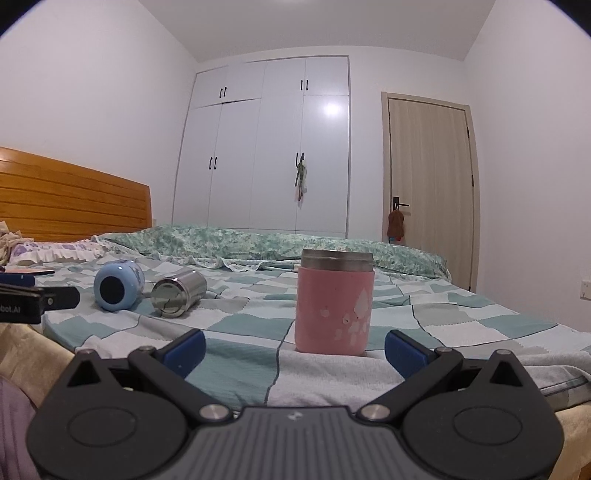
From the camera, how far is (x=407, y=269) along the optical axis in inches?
43.01

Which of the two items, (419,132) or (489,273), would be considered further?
(419,132)

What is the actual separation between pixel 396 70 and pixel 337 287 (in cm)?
291.2

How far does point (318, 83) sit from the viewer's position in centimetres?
229.0

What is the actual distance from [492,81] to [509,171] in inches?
34.11

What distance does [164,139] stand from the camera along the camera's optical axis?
2316mm

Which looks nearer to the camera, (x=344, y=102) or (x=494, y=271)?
(x=494, y=271)

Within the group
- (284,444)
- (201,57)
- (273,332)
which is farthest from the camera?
(201,57)

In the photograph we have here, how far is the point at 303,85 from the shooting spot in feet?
7.60

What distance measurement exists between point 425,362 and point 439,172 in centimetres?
255.0

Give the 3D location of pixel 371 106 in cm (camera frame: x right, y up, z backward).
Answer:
(69.9, 150.7, -221.7)

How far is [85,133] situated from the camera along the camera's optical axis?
137.5cm

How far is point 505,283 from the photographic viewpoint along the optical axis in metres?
1.66

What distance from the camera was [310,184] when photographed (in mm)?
2366

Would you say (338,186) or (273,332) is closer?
(273,332)

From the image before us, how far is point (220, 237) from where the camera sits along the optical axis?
4.660 feet

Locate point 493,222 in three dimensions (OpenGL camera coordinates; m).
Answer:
(1.661, 0.371, -1.877)

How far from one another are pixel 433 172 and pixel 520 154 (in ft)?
2.88

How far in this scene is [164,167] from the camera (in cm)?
239.5

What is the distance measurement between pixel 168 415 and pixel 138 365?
3.1 cm

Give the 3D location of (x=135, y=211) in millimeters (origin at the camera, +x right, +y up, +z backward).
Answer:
(-1351, 467, -1992)

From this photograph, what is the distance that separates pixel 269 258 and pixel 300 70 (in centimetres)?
228.4

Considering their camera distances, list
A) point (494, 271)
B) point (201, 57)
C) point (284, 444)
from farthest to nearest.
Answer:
point (201, 57) > point (494, 271) > point (284, 444)
